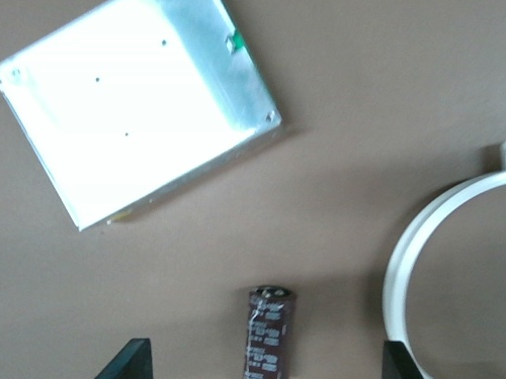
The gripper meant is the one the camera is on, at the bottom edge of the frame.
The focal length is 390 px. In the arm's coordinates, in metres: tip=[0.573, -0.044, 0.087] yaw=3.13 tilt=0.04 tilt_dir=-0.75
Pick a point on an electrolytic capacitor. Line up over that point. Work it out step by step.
Electrolytic capacitor: pixel (268, 342)
Where the gripper would land: (277, 311)
Gap right in the picture: about -0.007 m
Gap up in the picture: about -0.019 m
Picture right, in the arm's axes = (cos(yaw), sin(yaw)) = (cos(3.13), sin(3.13)) = (-1.000, 0.012)
Picture up, in the arm's axes = (-sin(yaw), cos(yaw)) = (-0.012, -1.000)
Move = gap right * picture right + gap up * picture up = -0.007 * (-1.000, 0.012) + (-0.019) * (-0.012, -1.000) = (0.007, 0.019) m
Target = tip + move = (0.573, -0.044) + (0.007, 0.019) = (0.580, -0.025) m
Length of the move = sqrt(0.007^2 + 0.019^2) = 0.02025 m
Already lined up (within 0.02 m)? 0.02025 >= 0.02, so no
